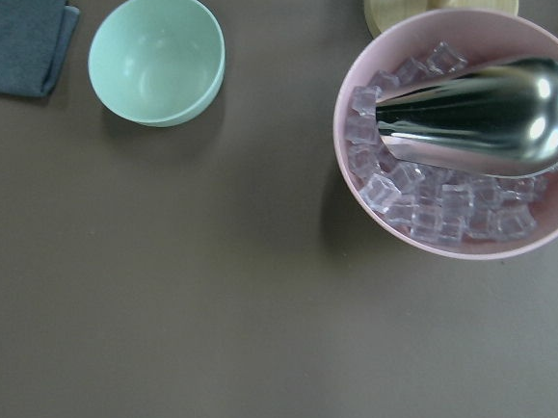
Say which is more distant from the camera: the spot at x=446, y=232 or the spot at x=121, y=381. The spot at x=121, y=381.
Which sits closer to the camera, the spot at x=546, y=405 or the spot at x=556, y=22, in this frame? The spot at x=546, y=405.
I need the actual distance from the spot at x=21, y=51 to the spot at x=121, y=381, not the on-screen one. 37.8 cm.
